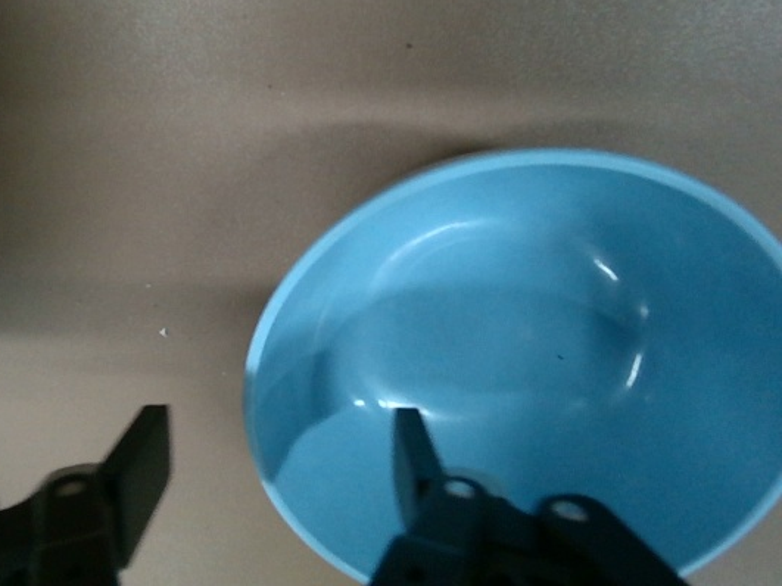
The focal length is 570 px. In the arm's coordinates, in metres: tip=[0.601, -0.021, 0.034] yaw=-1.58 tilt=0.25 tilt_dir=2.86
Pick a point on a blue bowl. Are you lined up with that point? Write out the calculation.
Blue bowl: at (570, 306)
Where the gripper would land: (279, 454)
Gap right in the picture ≈ 0.087 m
Gap up in the picture ≈ 0.035 m
Picture right, in the arm's axes = (cos(yaw), sin(yaw)) = (cos(-1.58), sin(-1.58)) = (-0.009, -1.000)
Picture up, in the arm's axes = (-sin(yaw), cos(yaw)) = (1.000, -0.009)
Move = gap right × picture right + gap up × picture up = 0.087 × (-0.009, -1.000) + 0.035 × (1.000, -0.009) = (0.034, -0.087) m
Target = tip + move = (0.601, -0.021) + (0.034, -0.087) = (0.635, -0.108) m
Length of the move = √(0.034² + (-0.087)²) = 0.093 m
Lined up (within 0.02 m)? 0.093 ≥ 0.02, so no
